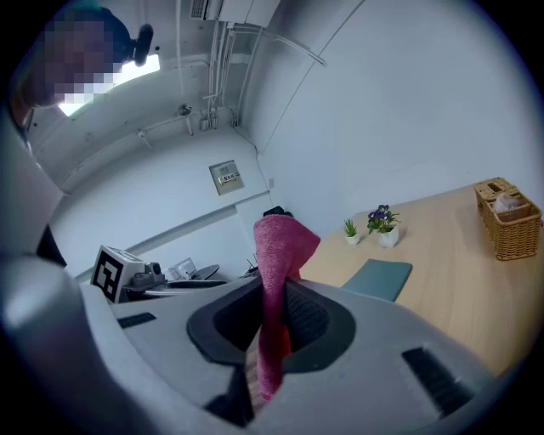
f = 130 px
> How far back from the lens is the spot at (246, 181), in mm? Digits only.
2313
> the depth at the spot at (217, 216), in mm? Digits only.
2086
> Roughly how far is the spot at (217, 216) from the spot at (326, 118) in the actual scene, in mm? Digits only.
2052
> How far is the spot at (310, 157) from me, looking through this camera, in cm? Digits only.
136.0
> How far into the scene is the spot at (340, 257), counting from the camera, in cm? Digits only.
51.9
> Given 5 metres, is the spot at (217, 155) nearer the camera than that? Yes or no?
Yes.
